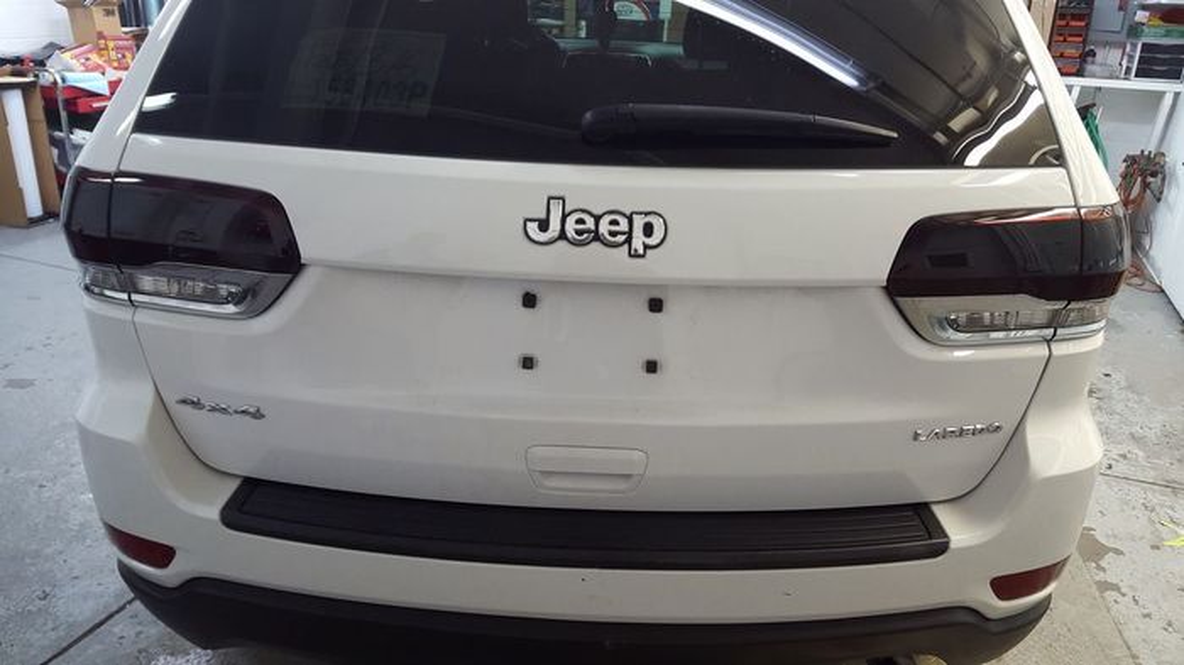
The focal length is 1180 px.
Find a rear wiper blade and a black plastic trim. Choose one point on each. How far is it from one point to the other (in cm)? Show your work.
Rear wiper blade: at (723, 127), depth ≈ 171.3 cm
Black plastic trim: at (582, 530), depth ≈ 182.9 cm
Gap in the image plane ≈ 64.0 cm
Depth gap = 182.9 - 171.3 = 11.6 cm
Distance = sqrt(gap in the image plane^2 + depth gap^2) = sqrt(64.0^2 + 11.6^2) = 65.0 cm
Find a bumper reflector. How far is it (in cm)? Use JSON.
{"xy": [1025, 582], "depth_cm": 192.0}
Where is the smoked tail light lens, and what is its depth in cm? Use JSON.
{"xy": [1010, 274], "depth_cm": 175.0}
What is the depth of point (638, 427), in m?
1.775
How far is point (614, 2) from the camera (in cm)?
201.7
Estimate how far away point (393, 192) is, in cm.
170.9
